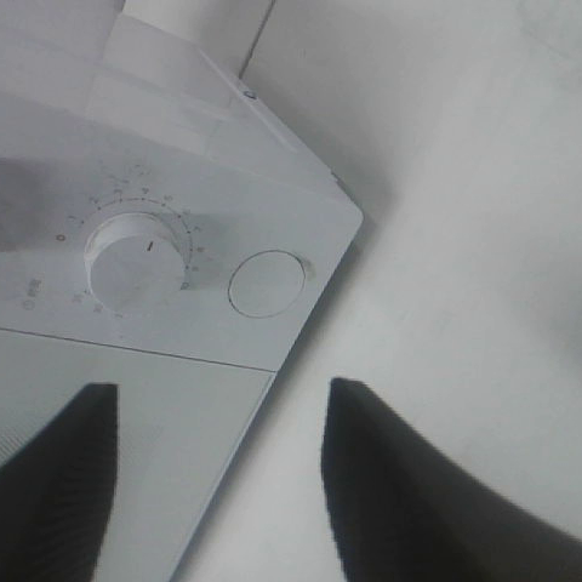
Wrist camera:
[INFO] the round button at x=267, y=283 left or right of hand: Right.
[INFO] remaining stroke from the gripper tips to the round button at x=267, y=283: 0.141 meters.
